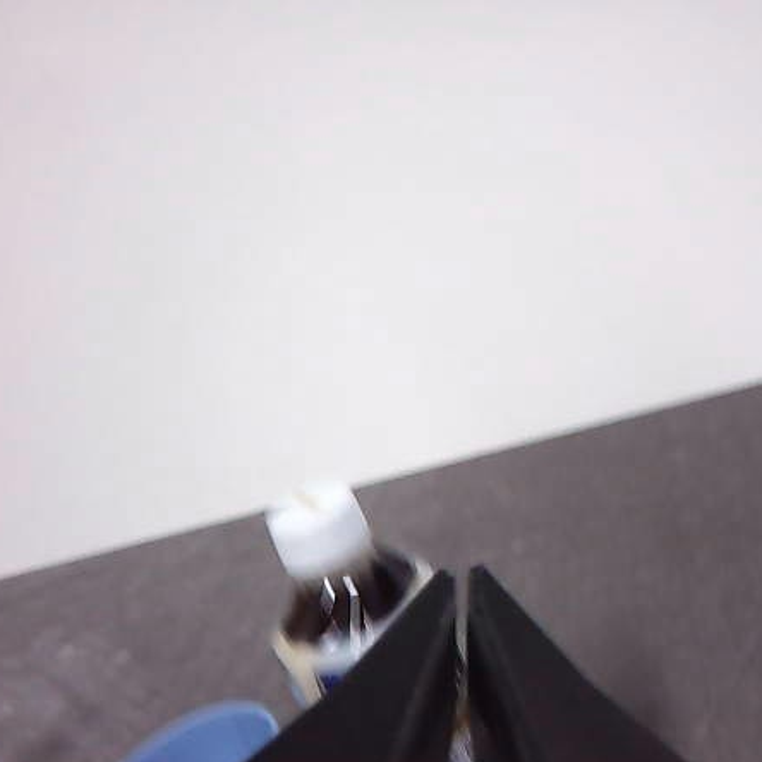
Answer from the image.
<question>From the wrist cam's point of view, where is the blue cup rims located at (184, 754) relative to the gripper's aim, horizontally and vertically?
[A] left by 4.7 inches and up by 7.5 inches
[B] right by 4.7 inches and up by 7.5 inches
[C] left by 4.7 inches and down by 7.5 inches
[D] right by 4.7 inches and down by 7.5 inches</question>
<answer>C</answer>
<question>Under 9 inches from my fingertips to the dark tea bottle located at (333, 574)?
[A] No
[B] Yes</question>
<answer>B</answer>
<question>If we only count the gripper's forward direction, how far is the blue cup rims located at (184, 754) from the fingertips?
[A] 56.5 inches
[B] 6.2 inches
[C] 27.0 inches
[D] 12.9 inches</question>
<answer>B</answer>
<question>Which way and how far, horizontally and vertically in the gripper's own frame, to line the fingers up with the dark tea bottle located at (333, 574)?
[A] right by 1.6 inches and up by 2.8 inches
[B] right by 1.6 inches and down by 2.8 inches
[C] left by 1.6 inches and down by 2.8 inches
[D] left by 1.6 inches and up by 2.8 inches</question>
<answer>C</answer>
